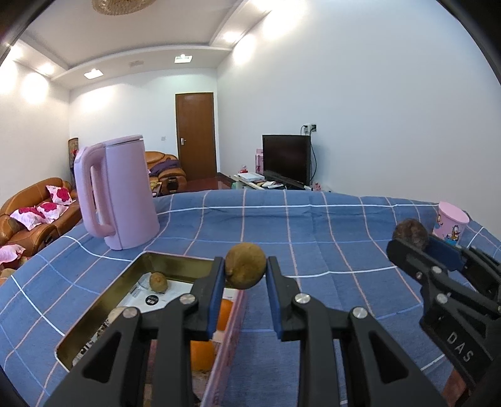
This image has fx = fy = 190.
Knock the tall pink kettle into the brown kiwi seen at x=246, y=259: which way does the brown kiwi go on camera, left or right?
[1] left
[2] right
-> 2
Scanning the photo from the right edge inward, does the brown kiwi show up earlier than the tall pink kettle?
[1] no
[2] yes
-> 2
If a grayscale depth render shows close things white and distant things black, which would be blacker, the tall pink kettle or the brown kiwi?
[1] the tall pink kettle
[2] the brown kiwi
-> 1
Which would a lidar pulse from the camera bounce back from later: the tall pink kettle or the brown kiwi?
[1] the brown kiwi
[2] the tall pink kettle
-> 2
